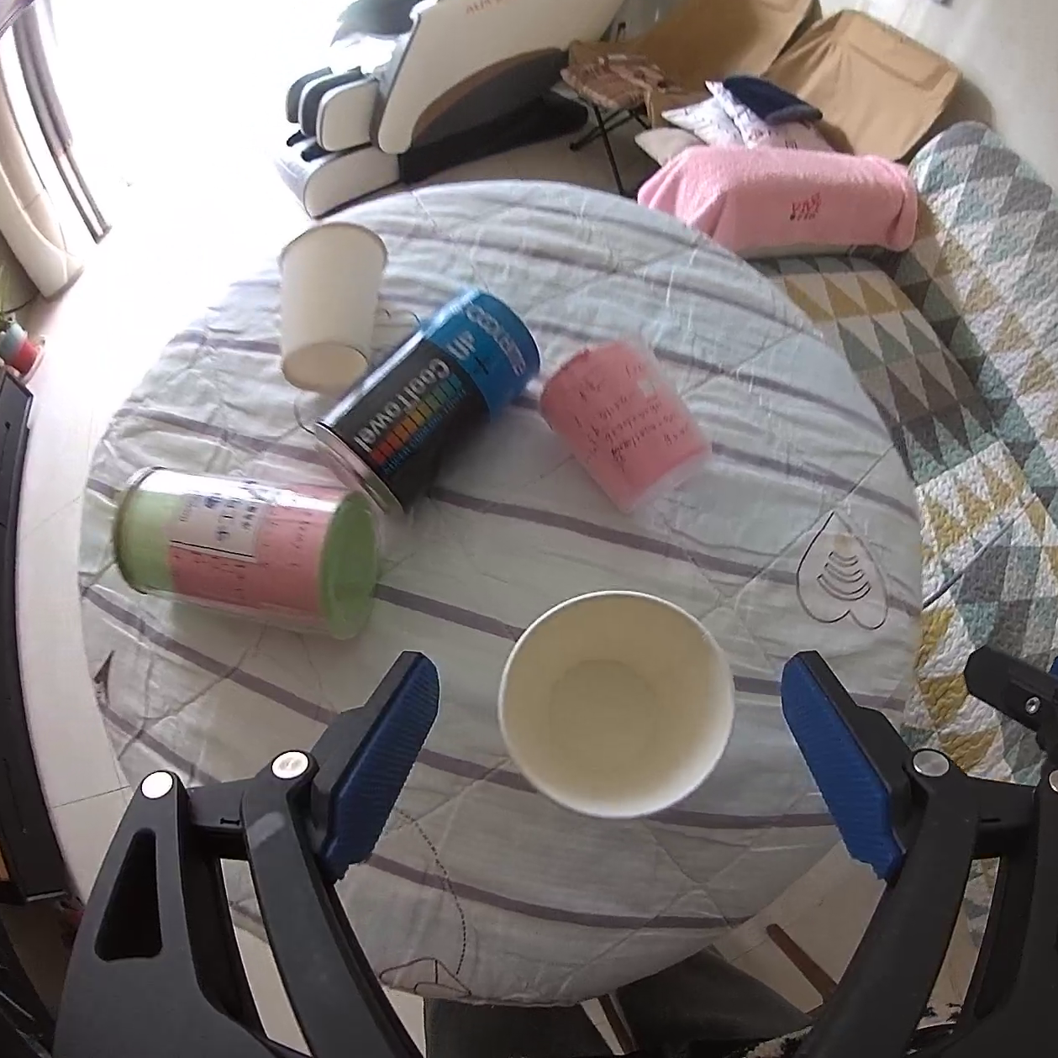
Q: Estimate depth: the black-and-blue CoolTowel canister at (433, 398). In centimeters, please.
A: 22.2 centimeters
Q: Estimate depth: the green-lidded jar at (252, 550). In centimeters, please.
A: 17.4 centimeters
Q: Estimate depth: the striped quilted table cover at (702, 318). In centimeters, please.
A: 33.4 centimeters
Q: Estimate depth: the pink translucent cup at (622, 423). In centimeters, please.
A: 23.1 centimeters
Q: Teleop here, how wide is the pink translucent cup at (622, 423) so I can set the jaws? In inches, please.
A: 2.2 inches
